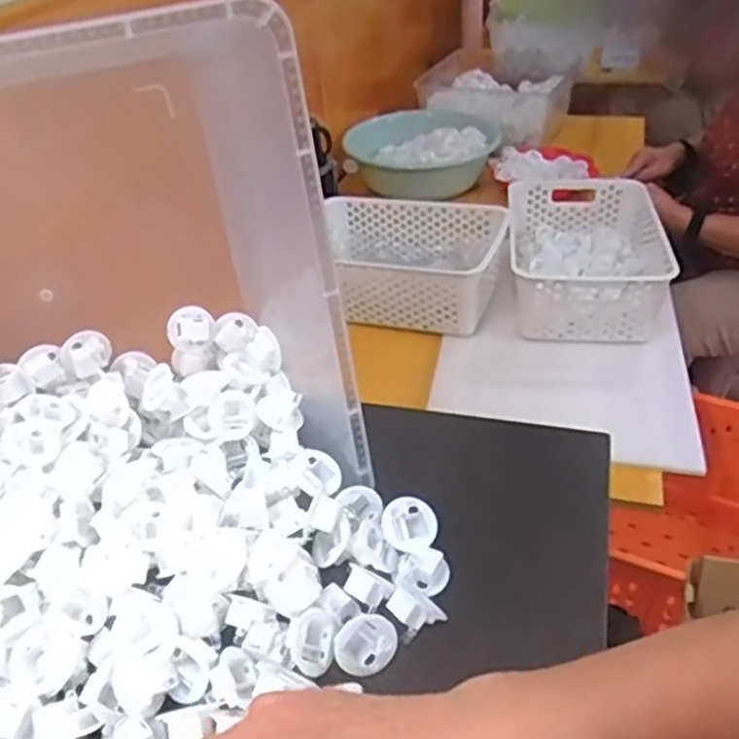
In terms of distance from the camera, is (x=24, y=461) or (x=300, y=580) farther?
(x=24, y=461)

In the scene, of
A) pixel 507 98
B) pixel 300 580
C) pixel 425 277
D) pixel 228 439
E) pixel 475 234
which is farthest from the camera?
pixel 507 98

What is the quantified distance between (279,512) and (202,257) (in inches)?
7.72

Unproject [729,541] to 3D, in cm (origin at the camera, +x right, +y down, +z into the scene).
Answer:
(67.9, 32.4, 138.6)

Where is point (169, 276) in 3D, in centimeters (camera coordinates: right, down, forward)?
(-14.2, -6.6, 52.3)

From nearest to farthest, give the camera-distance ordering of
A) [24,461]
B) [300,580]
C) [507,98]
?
[300,580] < [24,461] < [507,98]

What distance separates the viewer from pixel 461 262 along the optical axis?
1.13 m

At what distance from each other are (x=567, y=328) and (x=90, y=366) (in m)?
0.69

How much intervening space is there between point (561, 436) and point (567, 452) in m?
0.01

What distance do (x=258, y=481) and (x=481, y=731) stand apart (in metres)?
0.23

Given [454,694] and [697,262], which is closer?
[454,694]

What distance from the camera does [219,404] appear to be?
49.1 centimetres

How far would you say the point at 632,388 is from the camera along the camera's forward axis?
3.435ft

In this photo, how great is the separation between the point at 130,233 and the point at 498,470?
29.8 cm

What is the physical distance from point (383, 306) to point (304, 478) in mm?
612

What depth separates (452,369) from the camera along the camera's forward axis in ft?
3.35

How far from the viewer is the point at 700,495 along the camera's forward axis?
4.485 ft

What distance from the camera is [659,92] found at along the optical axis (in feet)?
6.93

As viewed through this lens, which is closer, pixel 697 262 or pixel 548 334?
pixel 548 334

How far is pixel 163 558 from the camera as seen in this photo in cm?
41.5

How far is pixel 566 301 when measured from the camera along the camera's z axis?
98.3 cm

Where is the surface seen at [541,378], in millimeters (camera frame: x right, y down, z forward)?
(234, 13, 1000)

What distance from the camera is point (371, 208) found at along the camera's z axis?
1183 mm
